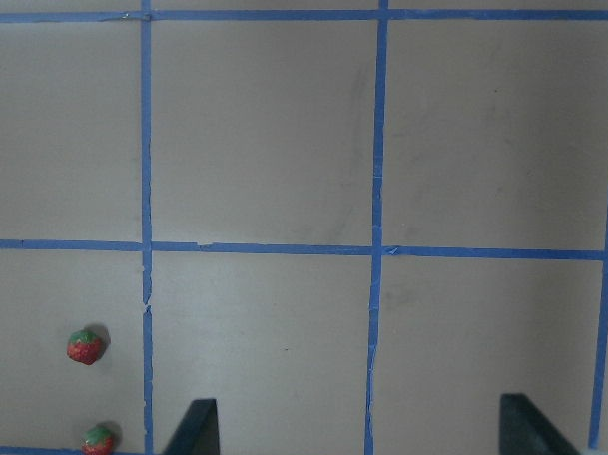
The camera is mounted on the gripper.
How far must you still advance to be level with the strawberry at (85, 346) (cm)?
30.6 cm.
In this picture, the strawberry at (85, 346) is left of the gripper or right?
Confirmed: left.
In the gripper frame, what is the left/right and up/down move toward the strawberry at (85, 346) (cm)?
Go 25.8 cm to the left and 8.4 cm down.
